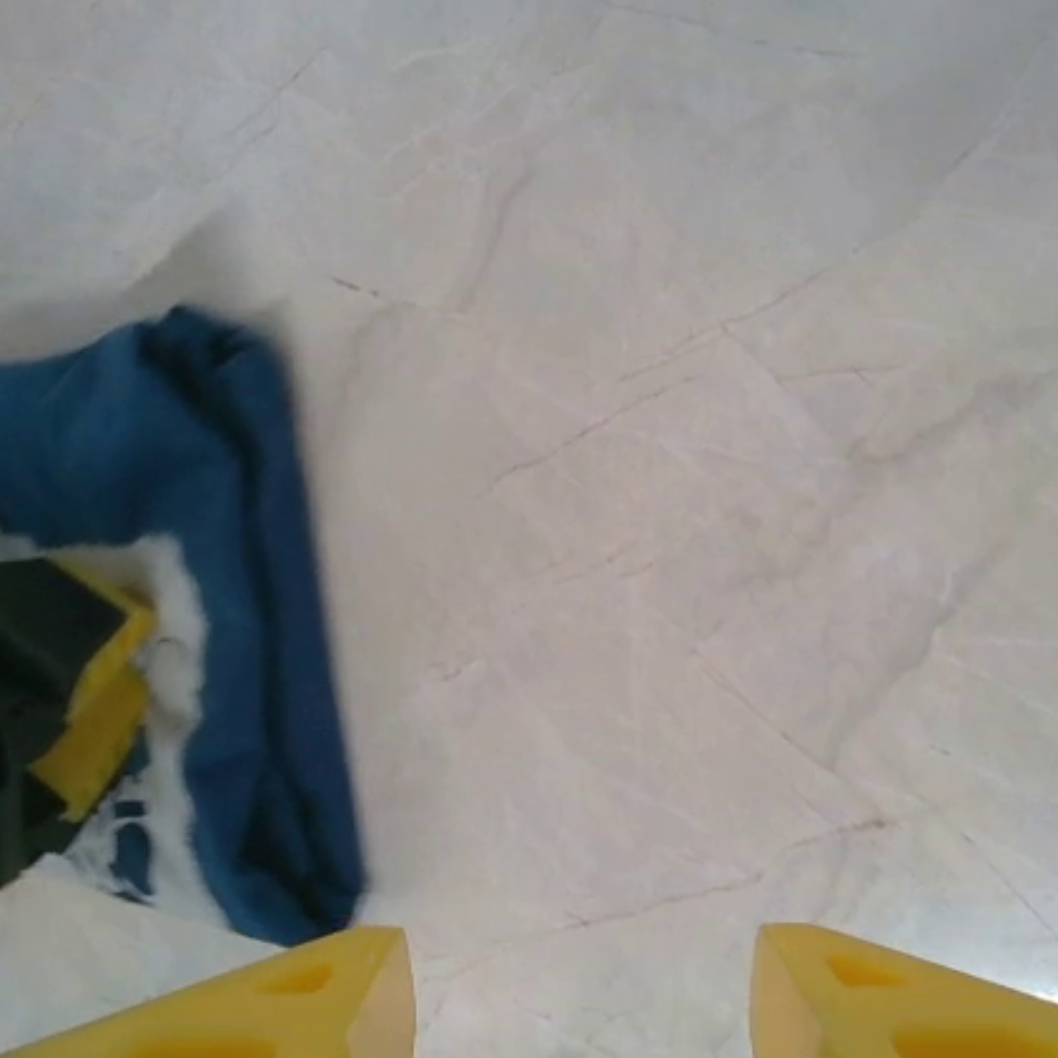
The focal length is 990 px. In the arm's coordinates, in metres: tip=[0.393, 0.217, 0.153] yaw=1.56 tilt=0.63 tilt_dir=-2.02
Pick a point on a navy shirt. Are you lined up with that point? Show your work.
Navy shirt: pixel (249, 628)
Spot straight below the gripper: (943, 655)
Error right in the picture ≈ -0.205 m
Error up in the picture ≈ -0.015 m, ignoring height (the point only appears above the landing spot because of the viewpoint)
Picture right, in the arm's axes = (cos(yaw), sin(yaw)) = (cos(1.56), sin(1.56)) = (0.011, 1.000)
Picture up, in the arm's axes = (-sin(yaw), cos(yaw)) = (-1.000, 0.011)
Move = error right * picture right + error up * picture up = -0.205 * (0.011, 1.000) + (-0.015) * (-1.000, 0.011) = (0.013, -0.205) m
Goal = tip + move = (0.393, 0.217) + (0.013, -0.205) = (0.406, 0.012) m
Length of the move = sqrt(0.013^2 + (-0.205)^2) = 0.205 m
Lined up (within 0.02 m)? 0.205 >= 0.02, so no
